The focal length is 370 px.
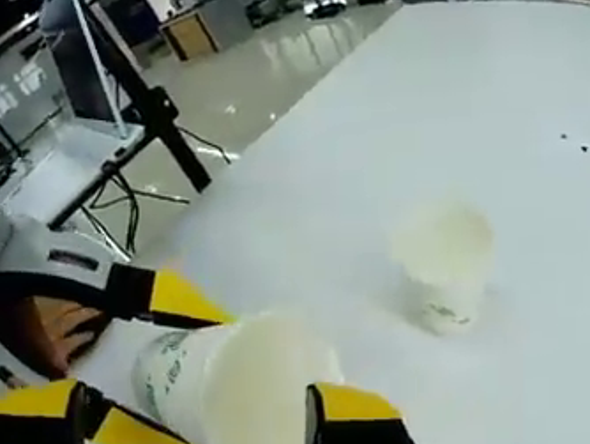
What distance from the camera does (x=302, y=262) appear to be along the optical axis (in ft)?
1.295

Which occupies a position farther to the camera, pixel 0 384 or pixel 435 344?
pixel 435 344

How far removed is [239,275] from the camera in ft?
1.358

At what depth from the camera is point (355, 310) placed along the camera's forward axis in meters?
0.328

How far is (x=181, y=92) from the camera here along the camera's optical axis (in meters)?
3.722

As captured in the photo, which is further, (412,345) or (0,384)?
(412,345)

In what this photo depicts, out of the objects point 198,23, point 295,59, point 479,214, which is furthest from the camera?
point 198,23

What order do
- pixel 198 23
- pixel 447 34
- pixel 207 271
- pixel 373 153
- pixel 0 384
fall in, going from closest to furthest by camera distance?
pixel 0 384, pixel 207 271, pixel 373 153, pixel 447 34, pixel 198 23

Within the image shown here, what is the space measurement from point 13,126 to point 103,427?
18.920ft

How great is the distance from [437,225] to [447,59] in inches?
19.30

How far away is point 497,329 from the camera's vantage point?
26.1 cm

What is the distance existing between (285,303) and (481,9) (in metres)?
0.843

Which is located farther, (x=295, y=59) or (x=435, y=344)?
(x=295, y=59)

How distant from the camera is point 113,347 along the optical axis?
1.275 ft

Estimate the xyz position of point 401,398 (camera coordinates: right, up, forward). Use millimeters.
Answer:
(88, -131, 253)

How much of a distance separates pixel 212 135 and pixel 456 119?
2282 mm

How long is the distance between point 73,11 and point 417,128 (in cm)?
47.4

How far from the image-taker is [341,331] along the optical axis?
1.040ft

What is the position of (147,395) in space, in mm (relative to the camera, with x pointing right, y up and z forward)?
(-64, -83, 151)

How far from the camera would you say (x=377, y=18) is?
313.9 cm

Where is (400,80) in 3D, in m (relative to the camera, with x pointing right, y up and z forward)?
(0.197, 0.241, 0.608)

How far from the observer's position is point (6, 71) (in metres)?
3.789

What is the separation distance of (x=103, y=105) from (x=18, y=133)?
540.8cm
